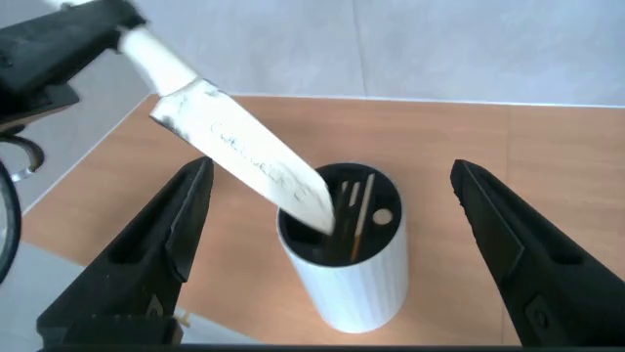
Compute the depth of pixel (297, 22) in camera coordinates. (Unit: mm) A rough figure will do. ~737 millimeters
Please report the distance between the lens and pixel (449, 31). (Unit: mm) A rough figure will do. ~631 millimeters
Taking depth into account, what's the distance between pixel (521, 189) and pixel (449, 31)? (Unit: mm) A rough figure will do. ~333 millimeters
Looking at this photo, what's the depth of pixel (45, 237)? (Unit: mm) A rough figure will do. ~791 millimeters
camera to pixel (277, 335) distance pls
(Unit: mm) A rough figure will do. ~484 millimeters
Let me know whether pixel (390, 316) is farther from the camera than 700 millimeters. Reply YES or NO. NO
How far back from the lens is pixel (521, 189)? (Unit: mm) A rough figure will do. ~553 millimeters
